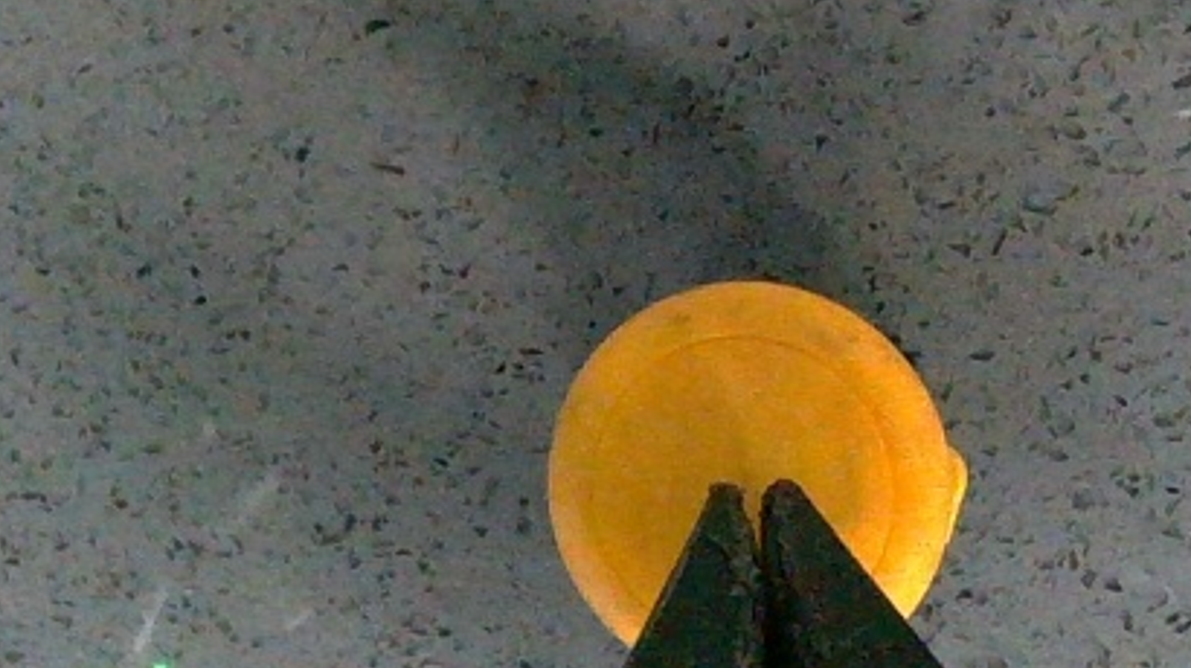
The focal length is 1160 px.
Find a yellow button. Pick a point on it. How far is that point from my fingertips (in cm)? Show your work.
Where the fingertips would meet: pixel (754, 517), depth ≈ 10.0 cm
Yellow button: pixel (750, 387), depth ≈ 10.4 cm
Ahead = object depth - fingertip depth = 10.4 - 10.0 = 0.4 cm
Right of the fingertips ≈ 0.0 cm
Down from the fingertips ≈ -1.1 cm
Distance = sqrt(ahead^2 + right^2 + down^2) = sqrt(0.4^2 + 0.0^2 + (-1.1)^2) = 1.2 cm
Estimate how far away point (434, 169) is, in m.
0.18
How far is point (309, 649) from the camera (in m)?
0.18
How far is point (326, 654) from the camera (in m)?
0.18
